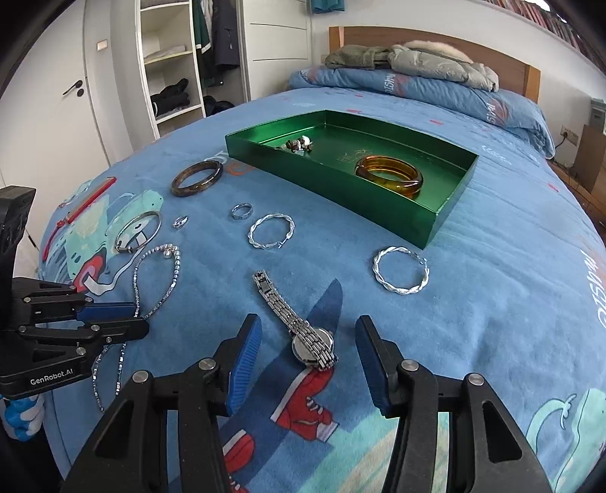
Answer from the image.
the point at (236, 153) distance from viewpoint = 29.5cm
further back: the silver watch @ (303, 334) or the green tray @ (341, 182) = the green tray
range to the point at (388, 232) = 17.9cm
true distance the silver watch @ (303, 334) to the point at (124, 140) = 183.1cm
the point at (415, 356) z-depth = 11.3cm
